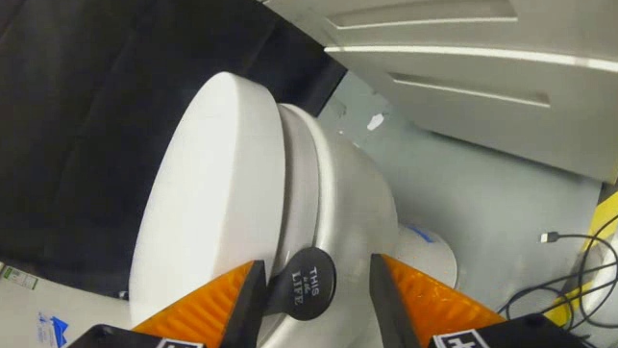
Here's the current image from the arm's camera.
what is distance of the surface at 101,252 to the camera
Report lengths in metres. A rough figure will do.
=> about 0.93 m
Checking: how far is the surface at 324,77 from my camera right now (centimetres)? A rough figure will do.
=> about 104 cm
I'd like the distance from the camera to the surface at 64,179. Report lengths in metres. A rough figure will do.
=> about 0.76 m
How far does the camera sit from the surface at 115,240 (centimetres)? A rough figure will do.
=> about 94 cm
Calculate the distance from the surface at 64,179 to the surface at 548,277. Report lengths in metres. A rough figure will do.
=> about 1.17 m
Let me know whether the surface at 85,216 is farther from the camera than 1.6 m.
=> no
